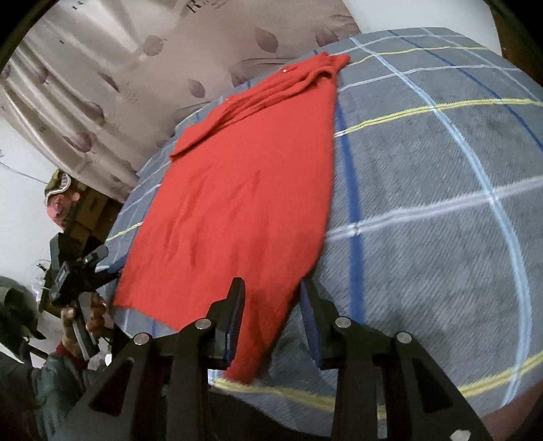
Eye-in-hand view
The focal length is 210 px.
| depth to the bed cover seen at 441,204 | 9.6cm |
